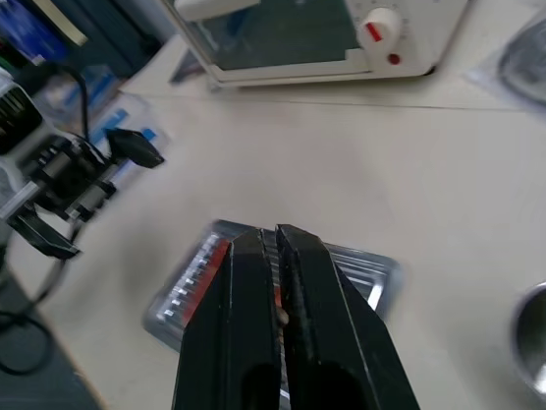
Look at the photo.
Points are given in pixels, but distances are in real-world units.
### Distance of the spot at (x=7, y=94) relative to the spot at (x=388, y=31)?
30.6 centimeters

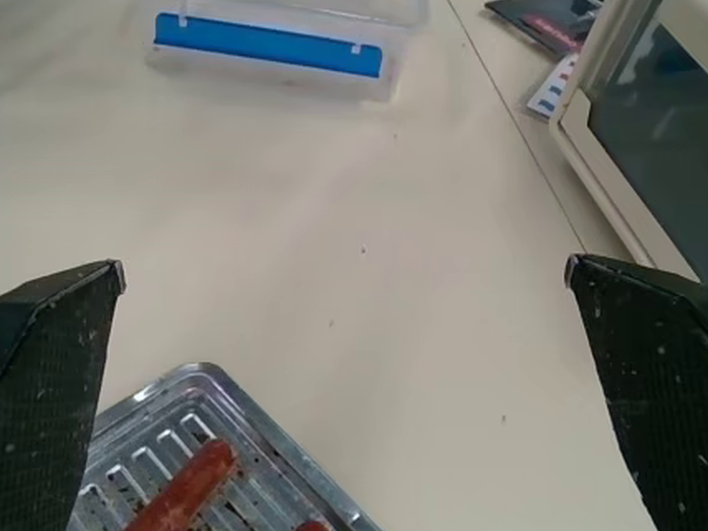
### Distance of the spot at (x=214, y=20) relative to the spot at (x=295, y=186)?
11.3 centimeters

